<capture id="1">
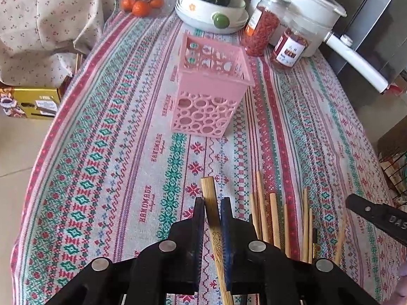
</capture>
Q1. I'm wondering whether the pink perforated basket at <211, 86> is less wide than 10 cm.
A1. yes

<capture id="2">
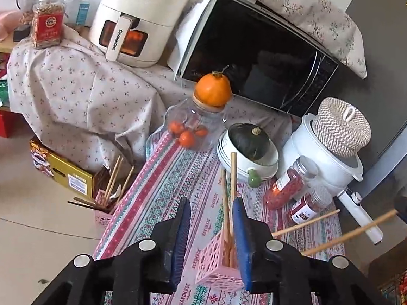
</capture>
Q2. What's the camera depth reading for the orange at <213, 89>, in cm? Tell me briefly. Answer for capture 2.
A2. Estimated at 47.1 cm.

